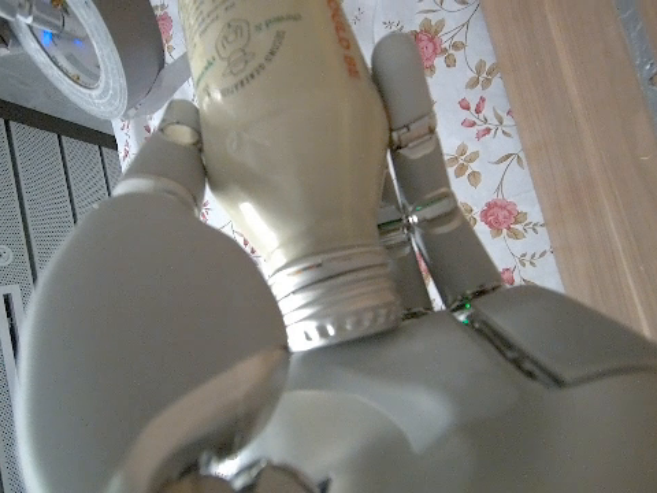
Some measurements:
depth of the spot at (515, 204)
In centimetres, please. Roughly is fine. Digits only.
52
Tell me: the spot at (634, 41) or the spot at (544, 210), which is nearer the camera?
spot at (634, 41)
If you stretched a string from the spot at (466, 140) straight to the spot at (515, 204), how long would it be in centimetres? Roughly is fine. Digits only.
12
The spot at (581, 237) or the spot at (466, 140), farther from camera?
spot at (466, 140)
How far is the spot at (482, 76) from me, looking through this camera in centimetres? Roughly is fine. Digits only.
53
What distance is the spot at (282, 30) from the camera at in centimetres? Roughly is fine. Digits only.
8
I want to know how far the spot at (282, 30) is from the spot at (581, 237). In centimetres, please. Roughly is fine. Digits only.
46
